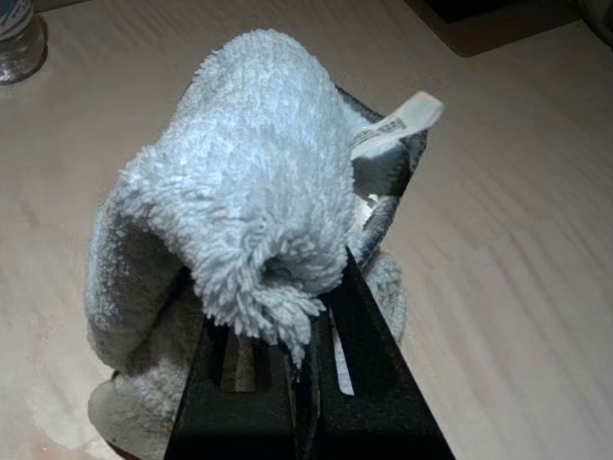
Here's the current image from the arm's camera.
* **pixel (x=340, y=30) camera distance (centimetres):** 47.1
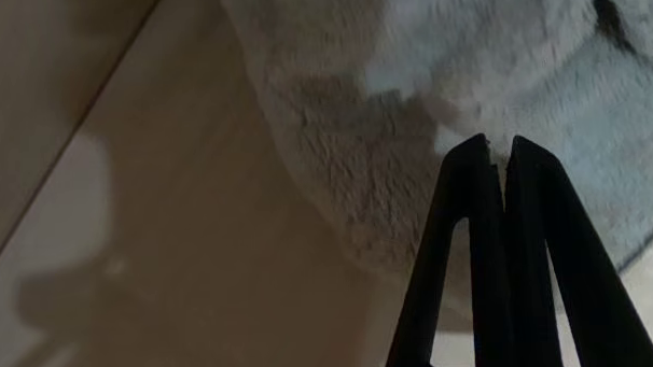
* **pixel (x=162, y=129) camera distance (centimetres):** 21.9
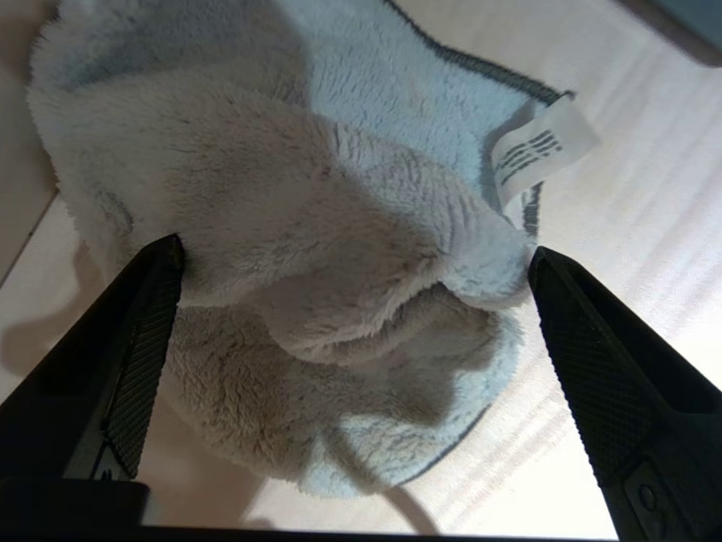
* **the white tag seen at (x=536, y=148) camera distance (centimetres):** 16.4
